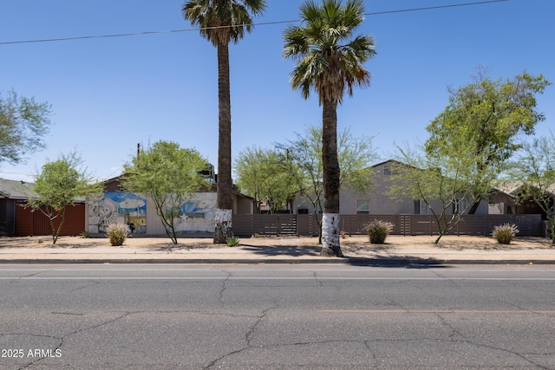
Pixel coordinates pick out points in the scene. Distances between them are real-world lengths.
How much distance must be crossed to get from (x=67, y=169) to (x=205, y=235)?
26.3 ft

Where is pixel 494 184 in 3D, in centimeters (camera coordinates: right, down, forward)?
(1096, -4, 2178)

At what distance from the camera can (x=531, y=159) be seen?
21.1 m

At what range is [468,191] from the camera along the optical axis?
2133 cm

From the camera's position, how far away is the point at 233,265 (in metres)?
13.8

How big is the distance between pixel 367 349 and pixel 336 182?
10590mm

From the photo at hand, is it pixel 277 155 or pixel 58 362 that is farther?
pixel 277 155

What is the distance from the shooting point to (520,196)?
24094 millimetres

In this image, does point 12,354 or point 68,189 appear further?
point 68,189

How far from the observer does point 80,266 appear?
535 inches

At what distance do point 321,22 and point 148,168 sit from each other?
985 centimetres

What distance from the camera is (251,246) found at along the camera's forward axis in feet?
61.7

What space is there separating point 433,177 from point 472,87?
12616 mm

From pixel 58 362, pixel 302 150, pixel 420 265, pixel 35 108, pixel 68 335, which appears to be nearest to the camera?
pixel 58 362

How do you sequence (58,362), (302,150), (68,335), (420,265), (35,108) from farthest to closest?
1. (35,108)
2. (302,150)
3. (420,265)
4. (68,335)
5. (58,362)

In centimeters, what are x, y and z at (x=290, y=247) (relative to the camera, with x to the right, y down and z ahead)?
(54, 270, 1866)

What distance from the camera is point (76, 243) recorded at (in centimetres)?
2133

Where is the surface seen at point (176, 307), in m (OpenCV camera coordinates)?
(-1.70, 2.06, 7.28)

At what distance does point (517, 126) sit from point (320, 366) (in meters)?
28.1

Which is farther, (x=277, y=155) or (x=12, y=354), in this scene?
(x=277, y=155)

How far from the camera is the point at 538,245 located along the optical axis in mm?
20172

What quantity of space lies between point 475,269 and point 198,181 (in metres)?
12.7

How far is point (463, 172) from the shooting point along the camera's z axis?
20047mm
